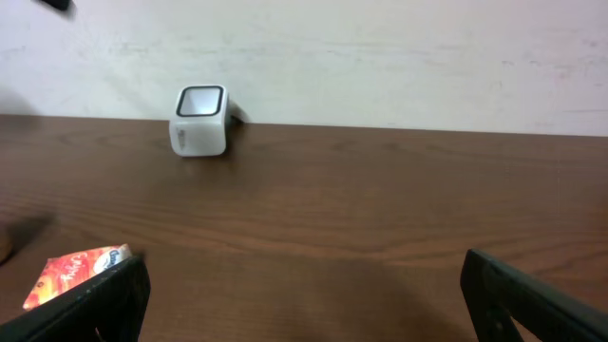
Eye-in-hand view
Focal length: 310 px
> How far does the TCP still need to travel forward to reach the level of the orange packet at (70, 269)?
~13.7 cm
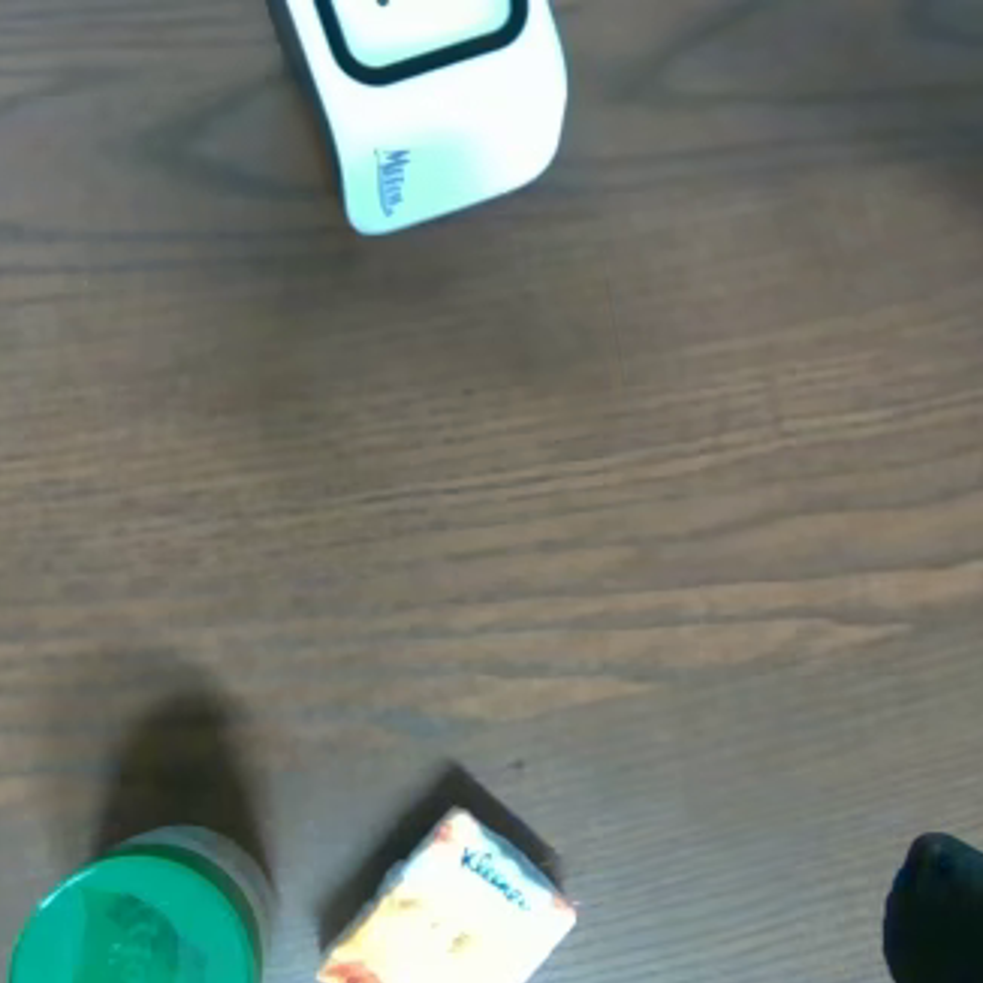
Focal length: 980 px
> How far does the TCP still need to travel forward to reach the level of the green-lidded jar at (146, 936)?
~11.5 cm
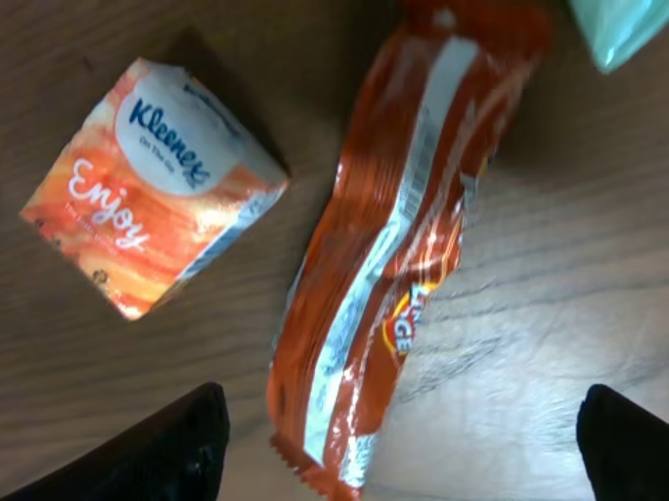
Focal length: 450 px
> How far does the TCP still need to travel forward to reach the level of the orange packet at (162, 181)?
~5.9 cm
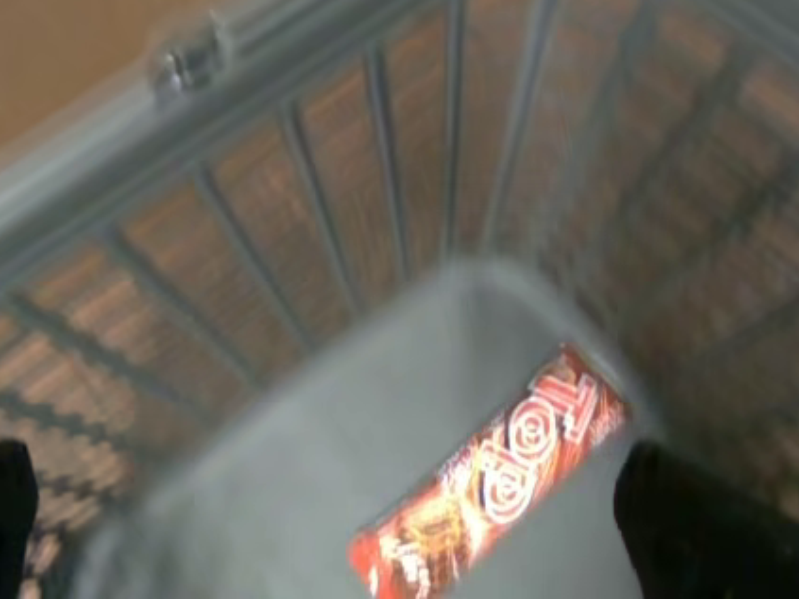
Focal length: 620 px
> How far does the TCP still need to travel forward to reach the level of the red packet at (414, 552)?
~16.0 cm
